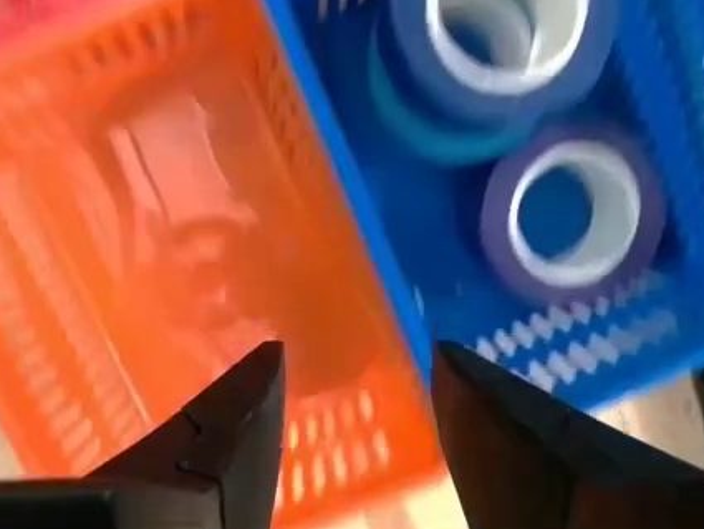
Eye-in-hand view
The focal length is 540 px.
(1) Is the distance from the camera to the spot at pixel (227, 385) smaller than the distance from the camera to the orange basket at (106, 234)? Reply YES or NO.
Solution: YES.
(2) How far away from the viewer does the blue basket at (703, 254) sit?
Solution: About 7.2 inches.
(3) The purple roll at (575, 219) — depth?
Solution: About 7.9 inches.
(4) Tell me how far it is between the orange basket at (106, 234) and the purple roll at (575, 219).
Solution: About 6.7 inches.
